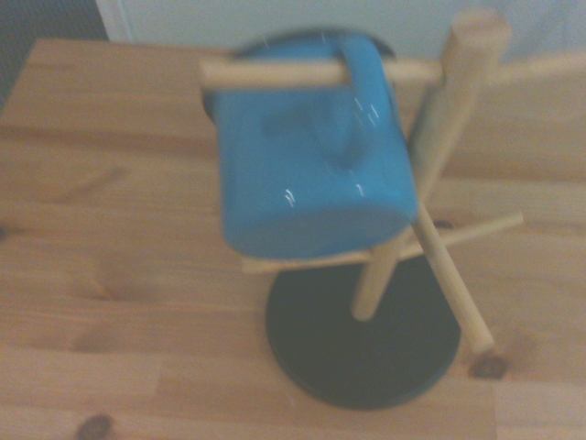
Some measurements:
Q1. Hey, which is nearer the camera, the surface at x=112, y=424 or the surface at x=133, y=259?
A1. the surface at x=112, y=424

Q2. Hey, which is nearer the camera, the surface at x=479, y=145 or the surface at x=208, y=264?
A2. the surface at x=208, y=264

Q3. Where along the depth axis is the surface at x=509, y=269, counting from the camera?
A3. 480 mm

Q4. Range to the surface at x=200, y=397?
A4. 426 mm

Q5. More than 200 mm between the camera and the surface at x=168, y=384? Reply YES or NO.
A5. YES

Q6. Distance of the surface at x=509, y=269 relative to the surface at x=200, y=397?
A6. 279 mm

